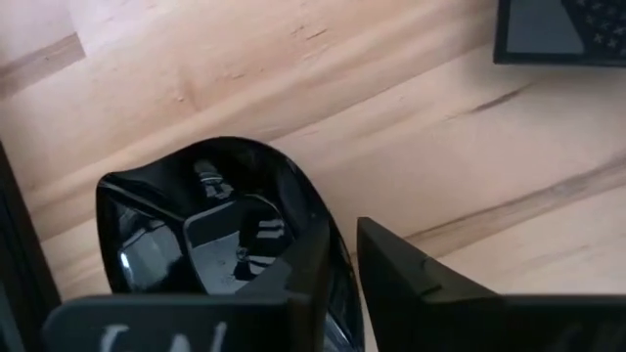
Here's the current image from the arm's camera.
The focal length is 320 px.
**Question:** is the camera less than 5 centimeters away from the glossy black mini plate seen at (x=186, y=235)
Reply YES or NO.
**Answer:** NO

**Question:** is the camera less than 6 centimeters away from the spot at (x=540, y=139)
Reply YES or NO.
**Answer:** NO

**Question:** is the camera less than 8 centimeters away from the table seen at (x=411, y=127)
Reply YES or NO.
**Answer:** NO

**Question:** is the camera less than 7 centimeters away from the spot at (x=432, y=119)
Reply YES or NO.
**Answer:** NO

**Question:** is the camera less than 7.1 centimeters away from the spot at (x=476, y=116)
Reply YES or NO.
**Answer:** NO

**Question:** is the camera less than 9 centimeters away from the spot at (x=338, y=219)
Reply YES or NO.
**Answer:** NO

